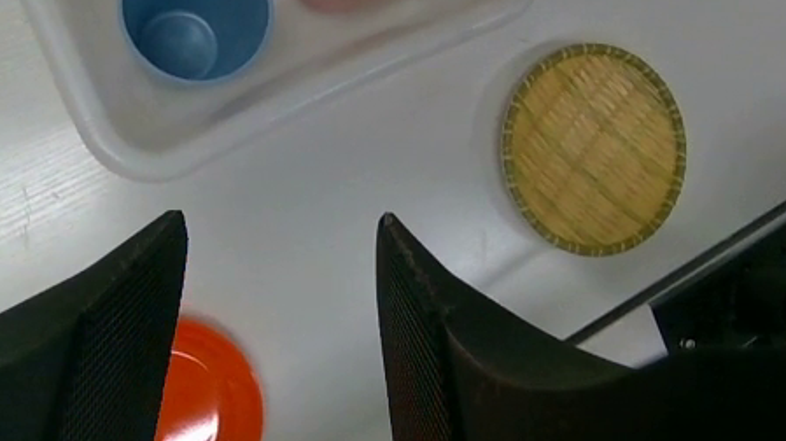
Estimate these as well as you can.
(1) Are the parallel jaws to the right of the orange plate @ (209, 426)? Reply YES or NO.
Solution: YES
(2) Does forward motion of 6 inches put the gripper's fingertips on the near side of the point level with the orange plate @ (209, 426)? Reply YES or NO.
Solution: NO
